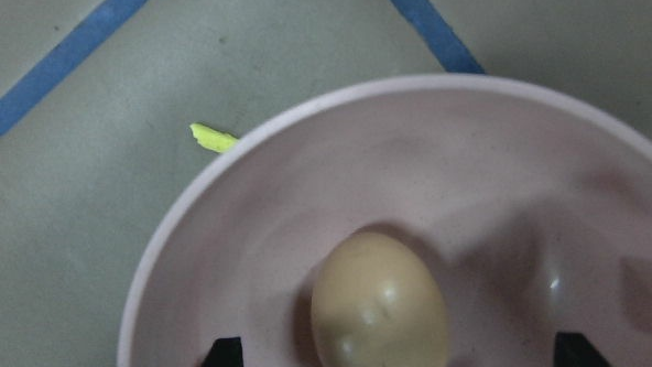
how much to move the arm left or right and up or down so it lines up with the egg -> 5 mm left, 8 mm up
Ignoring left-right and up-down, how far ahead of the fingers along the tool axis is the pink bowl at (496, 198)? -> roughly 14 mm
Give the two-axis move, ignoring depth, that centers the gripper on the pink bowl. -> 34 mm right, 45 mm up
